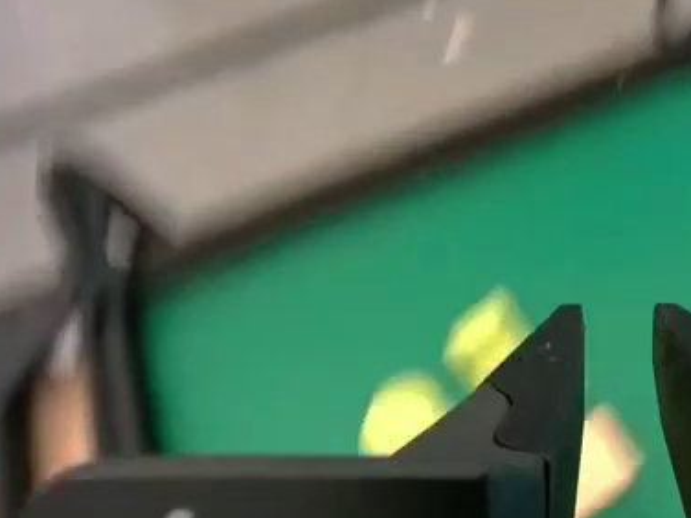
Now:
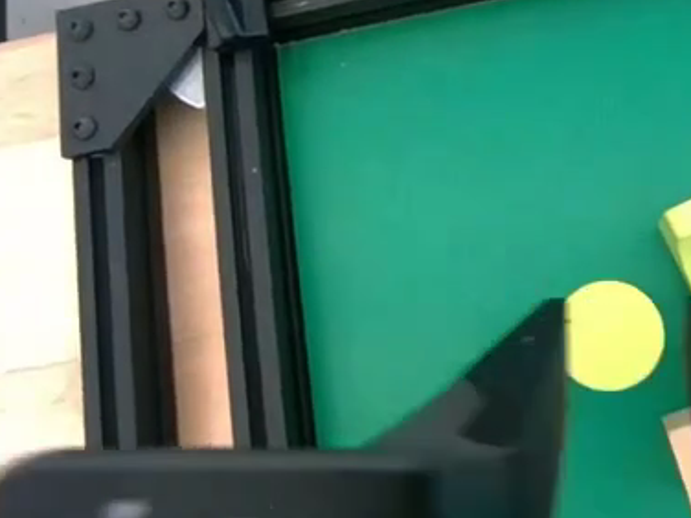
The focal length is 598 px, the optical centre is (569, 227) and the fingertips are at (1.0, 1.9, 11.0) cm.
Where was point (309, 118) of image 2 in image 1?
[172, 347]
